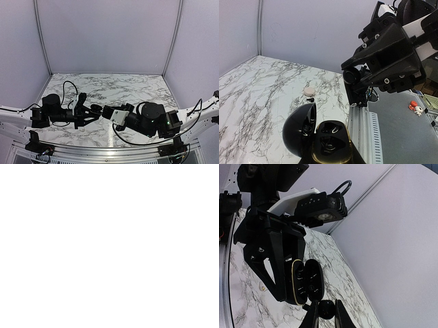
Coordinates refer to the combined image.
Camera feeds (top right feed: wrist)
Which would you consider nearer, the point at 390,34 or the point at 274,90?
the point at 390,34

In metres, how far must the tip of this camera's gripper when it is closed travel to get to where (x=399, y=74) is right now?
0.088

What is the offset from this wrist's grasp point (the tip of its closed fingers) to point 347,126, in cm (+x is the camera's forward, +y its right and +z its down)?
(29.6, 6.0, 9.4)

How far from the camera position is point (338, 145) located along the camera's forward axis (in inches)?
2.77

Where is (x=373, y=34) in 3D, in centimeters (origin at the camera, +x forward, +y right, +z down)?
(13.7, 5.8, -6.7)

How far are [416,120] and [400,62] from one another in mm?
569

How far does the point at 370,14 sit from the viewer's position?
547 millimetres

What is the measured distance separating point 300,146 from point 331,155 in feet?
0.070

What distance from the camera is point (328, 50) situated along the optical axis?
70.3 cm

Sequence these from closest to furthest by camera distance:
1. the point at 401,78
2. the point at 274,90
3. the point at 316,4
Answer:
the point at 401,78 → the point at 274,90 → the point at 316,4

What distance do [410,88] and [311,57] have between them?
2.249 feet

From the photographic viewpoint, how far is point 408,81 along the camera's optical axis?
12.6 cm

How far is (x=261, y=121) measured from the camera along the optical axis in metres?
0.322

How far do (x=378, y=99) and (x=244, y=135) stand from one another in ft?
1.953

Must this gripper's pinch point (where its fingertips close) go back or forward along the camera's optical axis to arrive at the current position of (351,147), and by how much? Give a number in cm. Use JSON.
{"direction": "back", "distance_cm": 2.4}

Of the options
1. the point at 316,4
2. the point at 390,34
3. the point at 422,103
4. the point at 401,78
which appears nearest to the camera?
the point at 390,34

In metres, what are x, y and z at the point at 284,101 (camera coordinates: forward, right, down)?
(0.424, -0.181, 0.068)

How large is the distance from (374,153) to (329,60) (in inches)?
23.28

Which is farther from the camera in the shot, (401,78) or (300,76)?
(300,76)

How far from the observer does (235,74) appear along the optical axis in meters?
0.492

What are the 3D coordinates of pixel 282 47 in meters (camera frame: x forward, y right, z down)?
(0.743, -0.344, -0.263)

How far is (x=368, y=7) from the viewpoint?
1.732 ft

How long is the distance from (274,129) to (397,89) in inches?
13.61

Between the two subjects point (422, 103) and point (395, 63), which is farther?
point (422, 103)

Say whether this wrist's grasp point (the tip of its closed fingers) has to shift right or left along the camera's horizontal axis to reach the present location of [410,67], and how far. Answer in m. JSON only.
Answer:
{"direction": "right", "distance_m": 0.077}

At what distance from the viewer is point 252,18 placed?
0.582 m

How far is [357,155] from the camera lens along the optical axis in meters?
0.063
